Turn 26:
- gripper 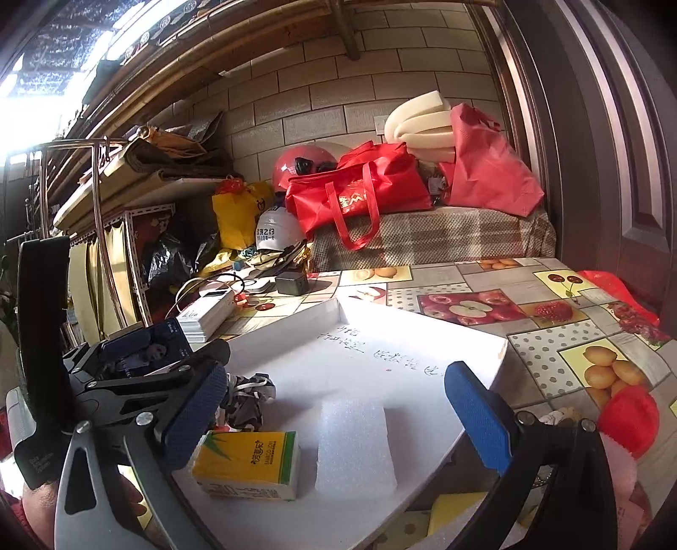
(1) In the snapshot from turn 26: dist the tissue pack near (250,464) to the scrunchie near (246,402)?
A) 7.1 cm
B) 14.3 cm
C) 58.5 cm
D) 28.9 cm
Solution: A
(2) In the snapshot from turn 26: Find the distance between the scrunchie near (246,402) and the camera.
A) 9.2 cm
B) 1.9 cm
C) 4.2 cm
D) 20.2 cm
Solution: D
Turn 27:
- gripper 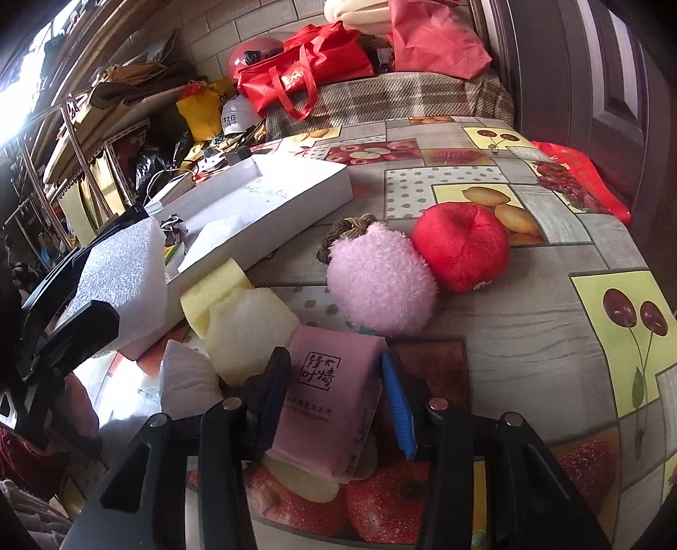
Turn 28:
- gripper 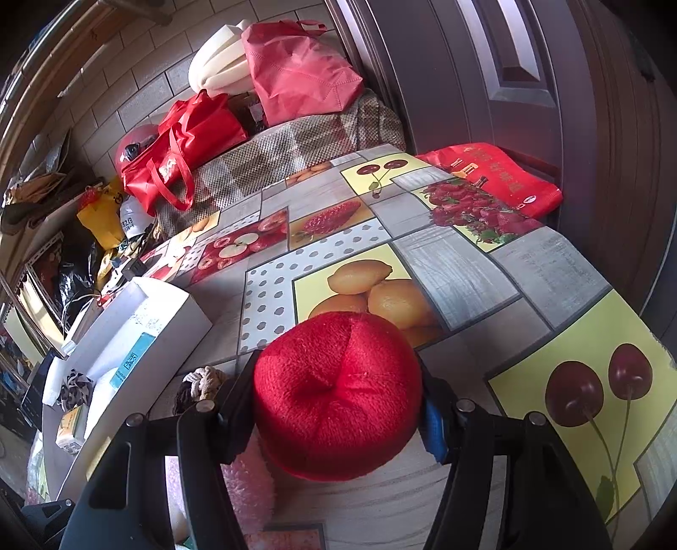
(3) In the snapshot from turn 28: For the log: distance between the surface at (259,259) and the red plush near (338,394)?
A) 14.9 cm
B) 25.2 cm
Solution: B
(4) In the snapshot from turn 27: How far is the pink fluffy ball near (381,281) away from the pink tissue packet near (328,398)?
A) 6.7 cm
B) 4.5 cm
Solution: A
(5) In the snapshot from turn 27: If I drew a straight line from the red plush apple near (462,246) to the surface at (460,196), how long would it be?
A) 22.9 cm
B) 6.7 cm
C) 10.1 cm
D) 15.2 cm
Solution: D
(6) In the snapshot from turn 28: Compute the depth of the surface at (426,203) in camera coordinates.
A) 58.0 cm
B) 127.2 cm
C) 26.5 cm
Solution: C
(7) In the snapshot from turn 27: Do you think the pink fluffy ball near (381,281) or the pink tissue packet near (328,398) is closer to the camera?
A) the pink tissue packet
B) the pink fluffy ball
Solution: A
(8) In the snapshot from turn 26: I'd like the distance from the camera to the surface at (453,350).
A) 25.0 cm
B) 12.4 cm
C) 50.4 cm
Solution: A
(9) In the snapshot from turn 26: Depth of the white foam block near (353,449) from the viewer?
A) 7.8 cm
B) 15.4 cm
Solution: B
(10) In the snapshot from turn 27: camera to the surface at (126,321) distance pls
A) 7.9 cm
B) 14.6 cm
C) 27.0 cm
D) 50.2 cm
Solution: A
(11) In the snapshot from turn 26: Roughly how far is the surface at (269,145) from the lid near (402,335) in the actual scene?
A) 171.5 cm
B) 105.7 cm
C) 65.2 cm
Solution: B
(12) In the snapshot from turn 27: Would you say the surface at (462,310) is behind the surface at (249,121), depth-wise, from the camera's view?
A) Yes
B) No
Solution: B
